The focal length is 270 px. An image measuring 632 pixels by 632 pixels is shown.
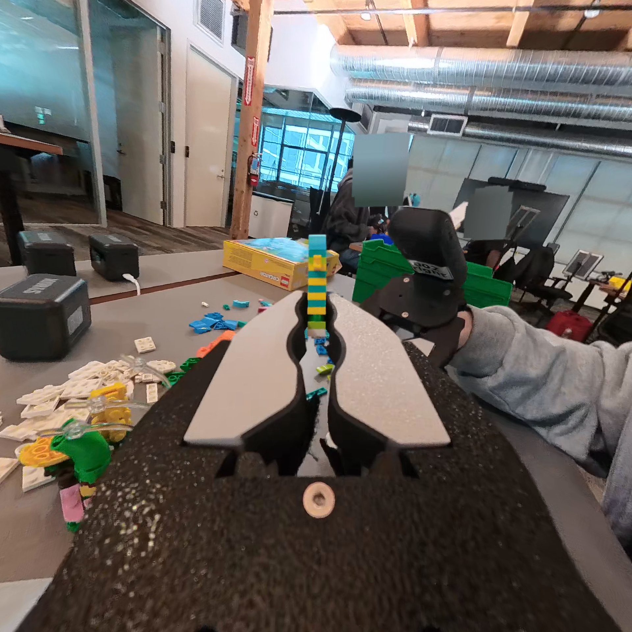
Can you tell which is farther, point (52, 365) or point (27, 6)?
point (27, 6)

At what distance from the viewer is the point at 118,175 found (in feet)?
13.91

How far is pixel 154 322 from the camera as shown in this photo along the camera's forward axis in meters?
0.34

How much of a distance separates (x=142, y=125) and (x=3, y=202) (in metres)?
3.37

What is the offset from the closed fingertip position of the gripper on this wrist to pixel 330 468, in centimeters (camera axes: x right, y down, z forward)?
(1.2, 13.0, 6.6)

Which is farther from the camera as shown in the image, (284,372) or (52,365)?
(52,365)

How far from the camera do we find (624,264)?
491.2cm

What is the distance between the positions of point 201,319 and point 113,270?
0.613ft

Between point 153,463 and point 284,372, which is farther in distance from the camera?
point 284,372

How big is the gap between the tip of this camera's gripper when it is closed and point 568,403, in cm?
32.2

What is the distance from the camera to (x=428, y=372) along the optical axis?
0.08 metres

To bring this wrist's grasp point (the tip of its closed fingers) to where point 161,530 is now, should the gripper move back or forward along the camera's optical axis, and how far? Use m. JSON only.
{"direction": "back", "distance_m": 0.099}

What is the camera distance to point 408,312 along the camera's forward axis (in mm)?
241

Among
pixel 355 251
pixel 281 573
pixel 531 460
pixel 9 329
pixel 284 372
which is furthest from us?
pixel 355 251

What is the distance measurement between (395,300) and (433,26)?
566.9 centimetres

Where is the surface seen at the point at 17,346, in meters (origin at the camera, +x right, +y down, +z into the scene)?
(-0.259, 0.027, 0.231)

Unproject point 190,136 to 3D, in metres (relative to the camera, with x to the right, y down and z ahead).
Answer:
(-1.896, -2.699, 3.993)

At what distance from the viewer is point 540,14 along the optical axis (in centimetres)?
318.0

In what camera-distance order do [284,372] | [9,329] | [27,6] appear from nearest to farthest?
1. [284,372]
2. [9,329]
3. [27,6]

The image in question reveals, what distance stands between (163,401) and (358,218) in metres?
2.04

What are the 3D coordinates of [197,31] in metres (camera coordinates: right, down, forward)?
(-1.572, -3.771, 3.513)

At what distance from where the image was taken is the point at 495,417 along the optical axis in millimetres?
317

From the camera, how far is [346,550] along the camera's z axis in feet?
0.14

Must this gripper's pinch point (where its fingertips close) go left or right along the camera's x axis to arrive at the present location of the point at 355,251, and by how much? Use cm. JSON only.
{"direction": "right", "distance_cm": 28.0}

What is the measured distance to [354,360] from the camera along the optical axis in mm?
87

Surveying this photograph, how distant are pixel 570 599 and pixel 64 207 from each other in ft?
14.54

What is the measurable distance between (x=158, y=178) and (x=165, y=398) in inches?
194.89
